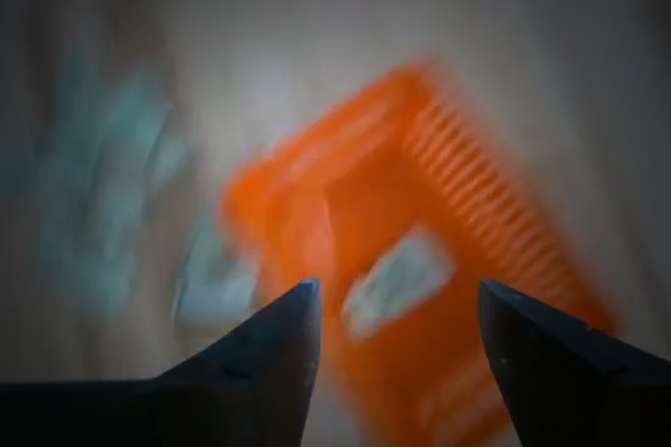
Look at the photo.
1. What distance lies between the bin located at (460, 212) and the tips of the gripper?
Approximately 12.5 centimetres.
